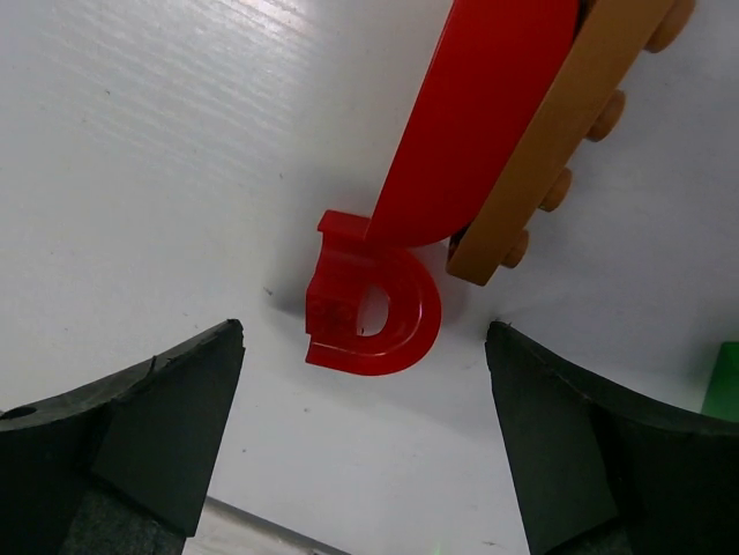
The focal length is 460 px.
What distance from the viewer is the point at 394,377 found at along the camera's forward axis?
174 mm

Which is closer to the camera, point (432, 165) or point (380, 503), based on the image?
point (432, 165)

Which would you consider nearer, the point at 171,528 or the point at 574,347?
the point at 171,528

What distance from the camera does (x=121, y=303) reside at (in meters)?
0.178

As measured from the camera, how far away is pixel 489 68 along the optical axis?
0.236 feet

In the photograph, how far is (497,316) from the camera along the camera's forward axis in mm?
145

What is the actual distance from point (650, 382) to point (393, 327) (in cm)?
8.9

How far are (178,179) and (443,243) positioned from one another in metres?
0.081

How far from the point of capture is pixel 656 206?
11.2cm

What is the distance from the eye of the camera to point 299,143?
4.75 inches

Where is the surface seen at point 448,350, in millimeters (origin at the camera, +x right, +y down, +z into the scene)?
(25, 27, 159)

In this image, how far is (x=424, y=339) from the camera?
0.453ft

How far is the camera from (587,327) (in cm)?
14.0

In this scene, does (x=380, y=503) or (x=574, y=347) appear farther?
(x=380, y=503)

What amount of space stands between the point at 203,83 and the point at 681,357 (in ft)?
0.527

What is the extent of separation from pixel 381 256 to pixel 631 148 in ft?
0.220

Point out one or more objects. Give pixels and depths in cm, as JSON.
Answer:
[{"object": "orange plate", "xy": [577, 128], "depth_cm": 7.5}]

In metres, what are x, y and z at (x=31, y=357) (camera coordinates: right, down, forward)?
(-0.169, 0.040, 0.219)
